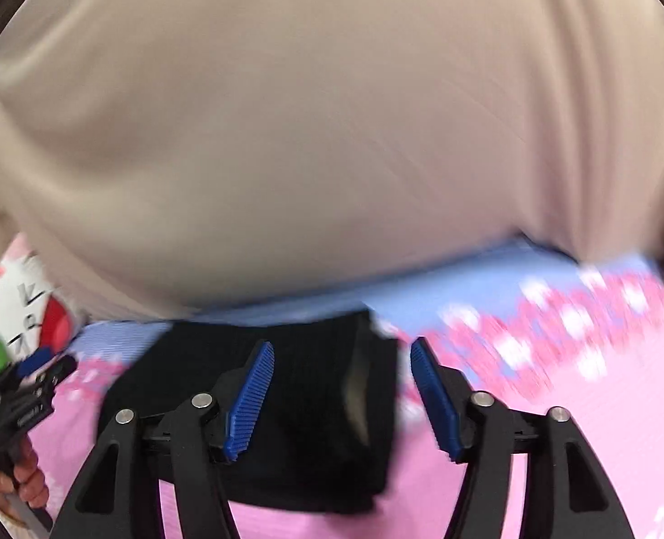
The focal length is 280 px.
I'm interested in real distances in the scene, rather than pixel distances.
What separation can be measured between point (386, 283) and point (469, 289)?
0.330 feet

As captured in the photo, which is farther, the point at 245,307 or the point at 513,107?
the point at 245,307

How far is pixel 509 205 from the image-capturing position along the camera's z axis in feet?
0.791

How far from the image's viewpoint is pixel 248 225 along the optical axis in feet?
0.820

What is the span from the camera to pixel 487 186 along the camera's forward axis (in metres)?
0.225

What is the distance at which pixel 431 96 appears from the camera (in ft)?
0.561

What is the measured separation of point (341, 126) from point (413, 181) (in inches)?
3.02

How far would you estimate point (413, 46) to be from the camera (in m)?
0.146

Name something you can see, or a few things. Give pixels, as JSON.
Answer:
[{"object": "pants", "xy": [313, 424]}]

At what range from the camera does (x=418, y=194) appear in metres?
0.231

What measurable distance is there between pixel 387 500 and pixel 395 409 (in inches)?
2.96

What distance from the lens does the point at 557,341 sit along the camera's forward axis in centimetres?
19.4

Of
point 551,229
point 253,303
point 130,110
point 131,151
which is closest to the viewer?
point 130,110

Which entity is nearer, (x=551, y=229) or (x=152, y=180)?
(x=152, y=180)

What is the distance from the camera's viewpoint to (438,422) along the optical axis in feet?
0.257

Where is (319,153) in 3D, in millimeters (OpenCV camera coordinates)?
(-10, -89, 203)

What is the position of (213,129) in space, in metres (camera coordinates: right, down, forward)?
(-0.096, -0.112, 0.189)

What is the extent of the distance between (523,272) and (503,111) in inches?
7.48
